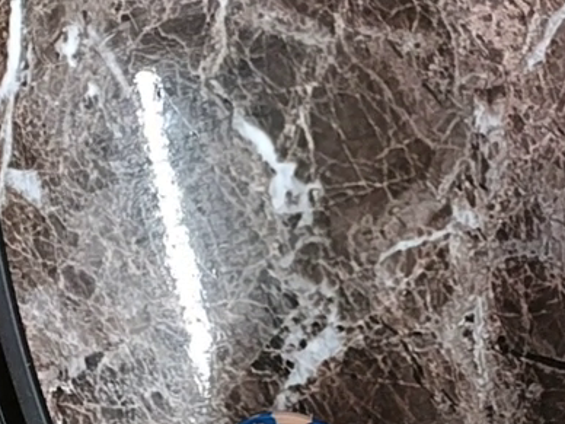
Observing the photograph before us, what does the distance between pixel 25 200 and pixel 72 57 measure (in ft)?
0.137

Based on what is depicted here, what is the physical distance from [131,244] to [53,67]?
2.20 inches

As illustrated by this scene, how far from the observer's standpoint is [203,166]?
0.409ft

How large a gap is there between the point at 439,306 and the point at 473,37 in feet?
0.230

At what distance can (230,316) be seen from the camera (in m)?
0.124

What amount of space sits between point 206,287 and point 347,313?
36mm

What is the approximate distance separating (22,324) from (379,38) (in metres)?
0.127

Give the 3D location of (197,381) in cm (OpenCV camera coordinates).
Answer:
(-2.3, 4.4, 12.5)

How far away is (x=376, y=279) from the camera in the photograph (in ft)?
0.394

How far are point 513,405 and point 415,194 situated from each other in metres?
0.063

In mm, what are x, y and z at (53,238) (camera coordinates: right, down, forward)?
(-64, 7, 129)

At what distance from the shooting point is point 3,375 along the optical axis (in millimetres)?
132

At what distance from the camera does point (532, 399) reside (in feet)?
0.380

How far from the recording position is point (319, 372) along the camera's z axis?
122 millimetres

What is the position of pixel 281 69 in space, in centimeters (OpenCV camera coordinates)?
(-0.1, -3.6, 12.3)

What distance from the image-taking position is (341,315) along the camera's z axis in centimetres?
12.1

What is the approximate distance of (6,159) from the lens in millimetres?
131

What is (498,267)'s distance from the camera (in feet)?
0.384
